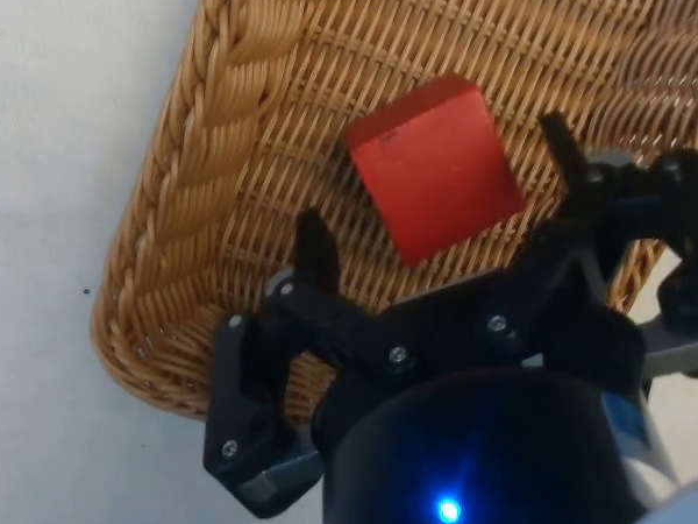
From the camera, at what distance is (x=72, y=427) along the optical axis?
35.6 cm

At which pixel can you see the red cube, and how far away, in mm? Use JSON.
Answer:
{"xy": [435, 164], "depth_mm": 256}

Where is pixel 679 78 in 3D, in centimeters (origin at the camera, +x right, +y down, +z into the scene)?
(12.5, -6.9, 27.1)

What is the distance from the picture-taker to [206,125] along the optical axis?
25.7 centimetres

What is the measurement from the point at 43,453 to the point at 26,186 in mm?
139

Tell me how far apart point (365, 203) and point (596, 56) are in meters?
0.11

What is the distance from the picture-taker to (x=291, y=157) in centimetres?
30.4

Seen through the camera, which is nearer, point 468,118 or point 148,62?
point 468,118

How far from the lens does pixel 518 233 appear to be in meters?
0.32

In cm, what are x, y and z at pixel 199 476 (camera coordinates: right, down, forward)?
(-7.8, 11.3, 37.1)

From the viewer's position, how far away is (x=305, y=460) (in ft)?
0.50

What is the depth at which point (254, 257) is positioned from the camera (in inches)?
12.48

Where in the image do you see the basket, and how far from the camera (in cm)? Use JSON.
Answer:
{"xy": [176, 209], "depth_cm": 26.9}

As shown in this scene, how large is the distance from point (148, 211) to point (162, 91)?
70mm

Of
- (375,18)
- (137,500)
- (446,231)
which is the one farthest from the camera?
(137,500)

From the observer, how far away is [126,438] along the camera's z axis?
1.180 ft

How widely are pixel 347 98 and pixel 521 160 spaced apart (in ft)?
0.27

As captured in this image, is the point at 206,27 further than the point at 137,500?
No

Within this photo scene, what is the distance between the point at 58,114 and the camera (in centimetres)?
30.3
